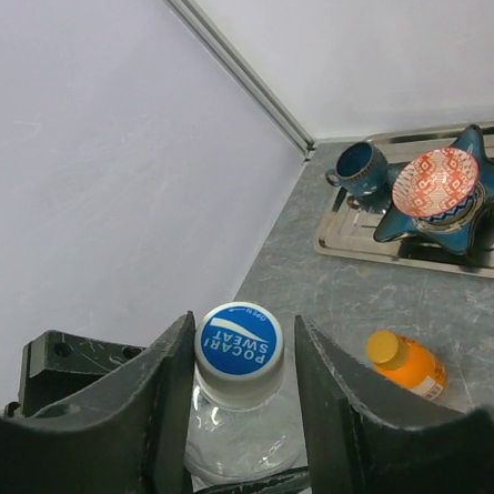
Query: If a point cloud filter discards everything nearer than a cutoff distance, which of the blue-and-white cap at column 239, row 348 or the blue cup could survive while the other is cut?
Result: the blue cup
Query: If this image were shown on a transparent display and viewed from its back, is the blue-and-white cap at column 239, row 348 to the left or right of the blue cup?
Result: right
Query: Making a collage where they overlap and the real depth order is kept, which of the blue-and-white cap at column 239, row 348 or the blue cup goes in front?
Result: the blue-and-white cap
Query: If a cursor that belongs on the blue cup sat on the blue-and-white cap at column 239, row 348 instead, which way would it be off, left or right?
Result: left
